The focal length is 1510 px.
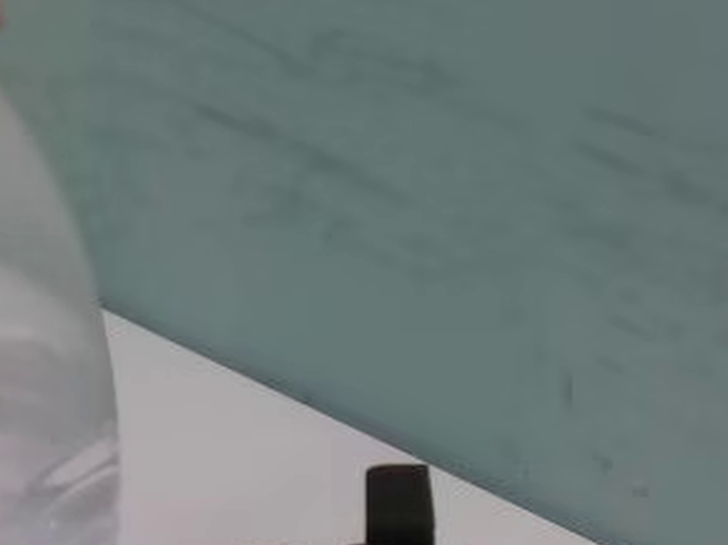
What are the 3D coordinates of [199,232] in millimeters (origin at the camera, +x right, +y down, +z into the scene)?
(-67, -16, 615)

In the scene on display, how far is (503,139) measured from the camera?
1.627 ft

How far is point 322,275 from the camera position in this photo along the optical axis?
1.868ft

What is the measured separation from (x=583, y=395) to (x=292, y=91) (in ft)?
0.520

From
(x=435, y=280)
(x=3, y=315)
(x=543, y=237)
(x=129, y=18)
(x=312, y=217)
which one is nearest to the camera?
(x=3, y=315)

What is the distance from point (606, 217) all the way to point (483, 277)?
0.186ft

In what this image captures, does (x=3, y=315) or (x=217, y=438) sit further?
(x=217, y=438)

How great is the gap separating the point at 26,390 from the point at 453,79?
1.038ft

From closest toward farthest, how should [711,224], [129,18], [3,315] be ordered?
[3,315]
[711,224]
[129,18]

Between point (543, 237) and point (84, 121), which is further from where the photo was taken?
point (84, 121)

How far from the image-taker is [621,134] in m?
0.464

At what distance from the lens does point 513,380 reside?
51.6cm

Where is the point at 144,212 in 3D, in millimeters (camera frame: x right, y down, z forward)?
(-92, -25, 638)

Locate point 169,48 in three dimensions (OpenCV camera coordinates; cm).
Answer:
(-7.7, -8.9, 60.3)

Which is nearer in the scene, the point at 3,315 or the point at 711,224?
the point at 3,315

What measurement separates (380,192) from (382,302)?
1.62 inches

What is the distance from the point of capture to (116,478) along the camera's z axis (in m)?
0.230

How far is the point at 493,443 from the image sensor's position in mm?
528

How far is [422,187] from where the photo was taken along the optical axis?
52.5cm

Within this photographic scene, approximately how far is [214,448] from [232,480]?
2.5cm

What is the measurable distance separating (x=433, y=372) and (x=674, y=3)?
0.164 m

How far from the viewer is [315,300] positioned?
575 millimetres

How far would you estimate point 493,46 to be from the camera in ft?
1.611
